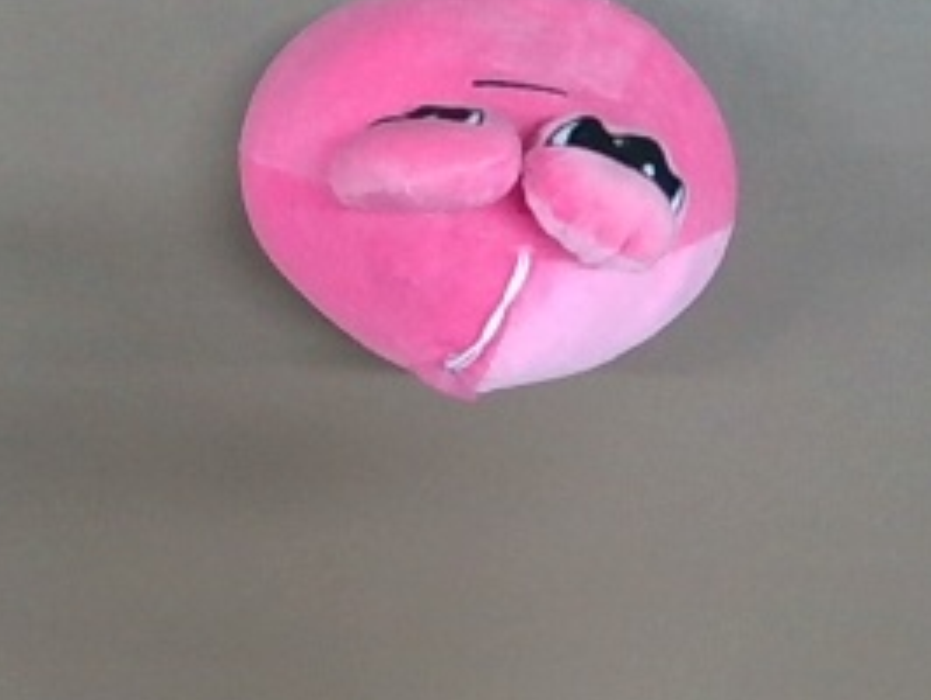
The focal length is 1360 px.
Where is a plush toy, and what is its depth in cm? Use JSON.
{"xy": [484, 159], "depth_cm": 41.9}
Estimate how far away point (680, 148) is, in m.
0.500
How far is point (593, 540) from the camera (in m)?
0.634
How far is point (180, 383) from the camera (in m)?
0.627
